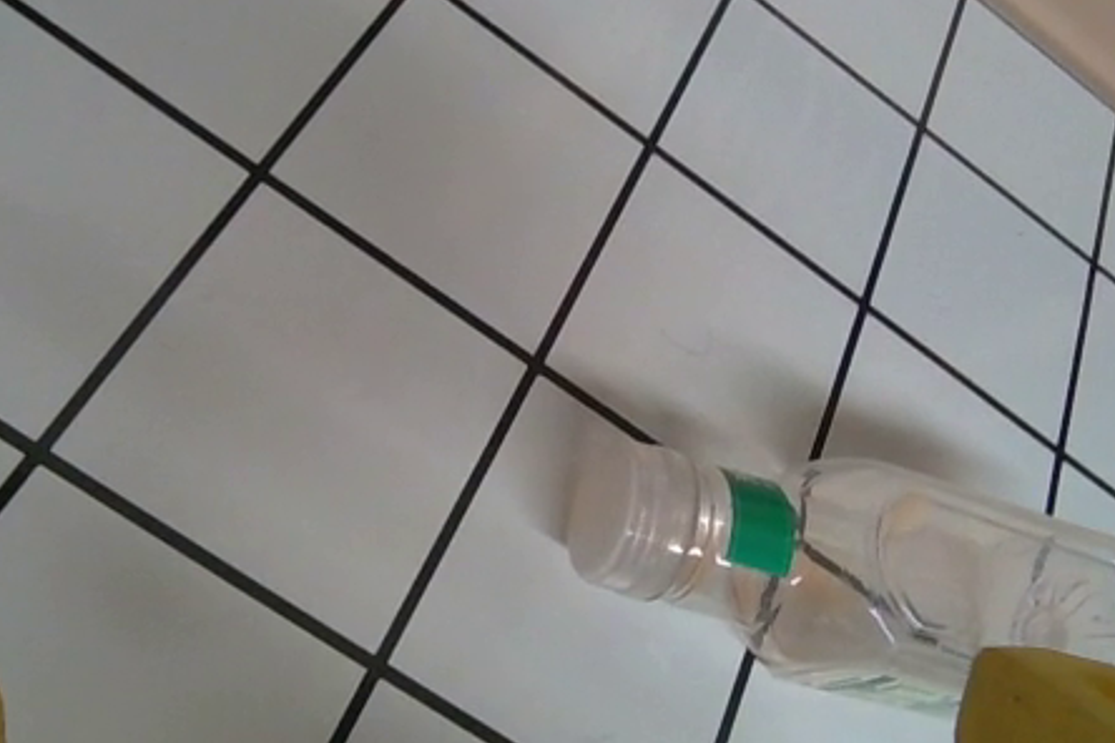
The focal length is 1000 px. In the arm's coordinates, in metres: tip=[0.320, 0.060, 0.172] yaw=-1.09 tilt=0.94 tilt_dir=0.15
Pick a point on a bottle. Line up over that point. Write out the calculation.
Bottle: pixel (862, 576)
Where the gripper would land: (196, 731)
Offset right in the image ≈ 0.159 m
Offset up in the image ≈ 0.039 m
Image right, in the arm's axes = (cos(yaw), sin(yaw)) = (cos(-1.09), sin(-1.09)) = (0.462, -0.887)
Image up, in the arm's axes = (-sin(yaw), cos(yaw)) = (0.887, 0.462)
Move = offset right × image right + offset up × image up = 0.159 × (0.462, -0.887) + 0.039 × (0.887, 0.462) = (0.108, -0.123) m
Target = tip + move = (0.320, 0.060) + (0.108, -0.123) = (0.428, -0.063) m
Length of the move = √(0.108² + (-0.123)²) = 0.164 m
Lined up to begin with (within 0.02 m)? 0.164 ≥ 0.02, so no
